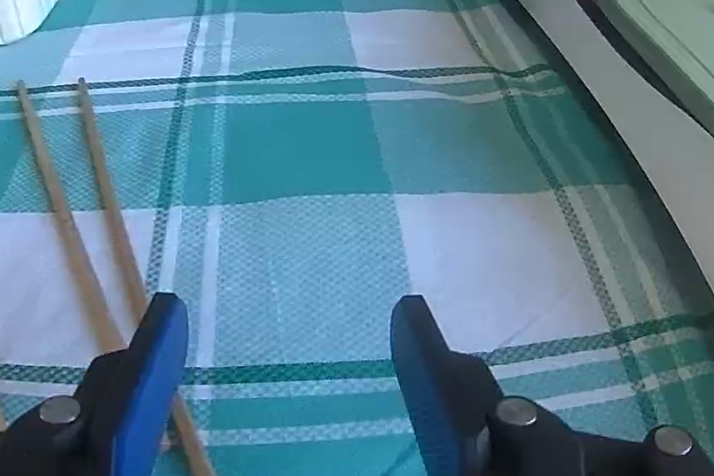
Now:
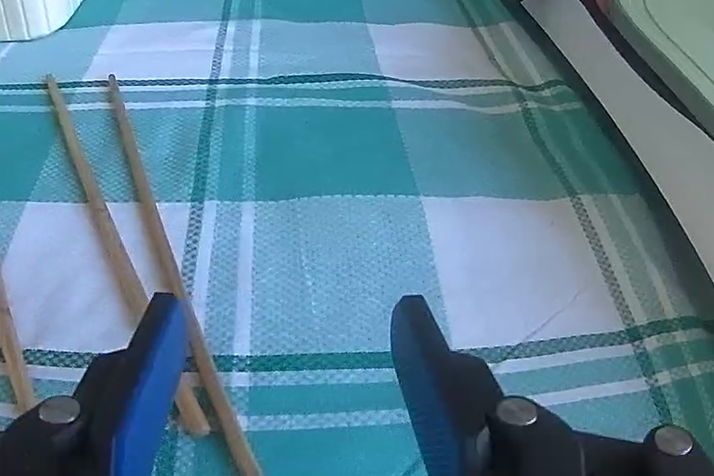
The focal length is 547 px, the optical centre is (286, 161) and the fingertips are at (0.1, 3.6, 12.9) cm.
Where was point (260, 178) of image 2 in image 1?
[228, 180]
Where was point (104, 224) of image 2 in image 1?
[69, 234]
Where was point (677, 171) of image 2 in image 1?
[666, 159]
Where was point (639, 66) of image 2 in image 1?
[625, 49]
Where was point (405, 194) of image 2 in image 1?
[377, 193]
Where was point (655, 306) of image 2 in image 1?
[643, 305]
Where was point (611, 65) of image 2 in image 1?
[596, 48]
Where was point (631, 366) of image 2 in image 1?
[616, 371]
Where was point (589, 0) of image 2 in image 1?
out of view
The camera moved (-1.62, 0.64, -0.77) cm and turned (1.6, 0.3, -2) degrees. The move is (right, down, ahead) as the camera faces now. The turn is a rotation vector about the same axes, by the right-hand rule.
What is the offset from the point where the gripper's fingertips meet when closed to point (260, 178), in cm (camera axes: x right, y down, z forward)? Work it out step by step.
Match in image 1: (228, 180)
Lens distortion: small
Without the rotation = (228, 180) rotated by (-1.6, -0.3, 2) degrees = (224, 193)
Disparity in x = 224 - 260 = -36 px
Pixels from centre = 224 - 286 = -62 px
Depth = (focal length * move right - pixels from centre * move ahead) / disparity = (547 * (-1.62) - (-62) * (-0.77)) / (-36) = (-886.14 - 47.74) / (-36) = -933.88 / (-36) = 25.9 cm
Right of the camera = (x - centre x) * depth / focal length = (260 - 286) * 25.9 / 547 = -1.2 cm
Down from the camera = (y - centre y) * depth / focal length = (178 - 161) * 25.9 / 547 = 0.8 cm
From the fingertips = (right, down, depth) - fingertips = (-1.2, 0.8, 25.9) - (0.1, 3.6, 12.9) = (-1.3, -2.8, 13.0) cm
If I closed now, would that point be between the fingertips? no
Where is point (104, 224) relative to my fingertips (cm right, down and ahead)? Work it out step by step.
Match in image 1: (69, 234)
Lens distortion: too large to triangulate
Estimated depth ~ 21.8 cm
Right of the camera ~ -7.6 cm
Down from the camera ~ 2.7 cm
From the fingertips = (right, down, depth) - fingertips = (-7.6, 2.7, 21.8) - (0.1, 3.6, 12.9) = (-7.7, -0.9, 8.9) cm
If I closed now, would that point be between the fingertips? no
